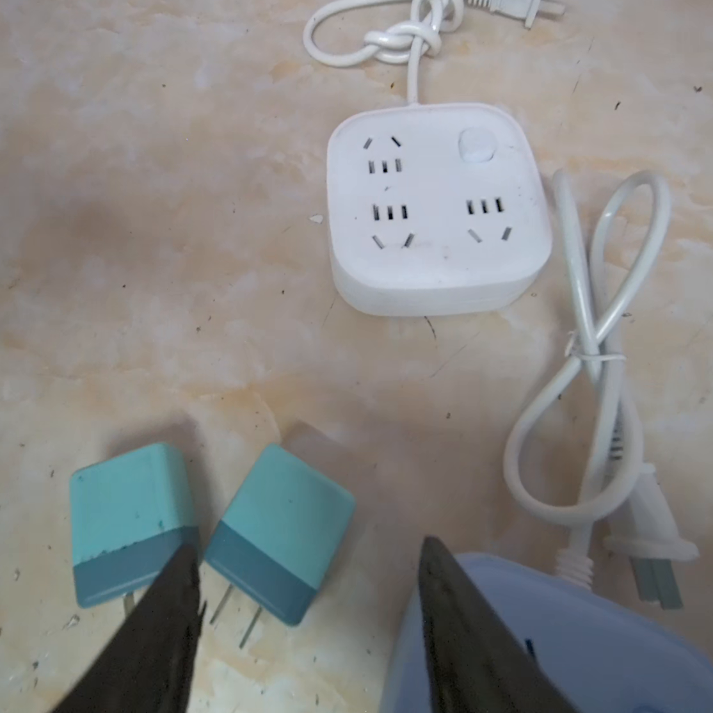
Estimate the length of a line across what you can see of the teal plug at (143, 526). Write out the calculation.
Physical span ≈ 4.5 cm
Edge pixels: (72, 537), (196, 518)
Apparent span = √((196 - 72)² + (537 - 518)²) = 125 px
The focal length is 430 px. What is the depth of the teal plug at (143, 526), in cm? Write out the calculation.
Depth = focal length · physical span / apparent span = 430 · 4.5 / 125 = 15.5 cm
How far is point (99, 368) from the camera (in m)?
0.21
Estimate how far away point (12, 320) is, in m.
0.22
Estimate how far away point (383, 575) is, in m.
0.17
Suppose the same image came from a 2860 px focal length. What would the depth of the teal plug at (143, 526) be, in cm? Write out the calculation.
Depth = focal length · physical span / apparent span = 2860 · 4.5 / 125 = 103.0 cm
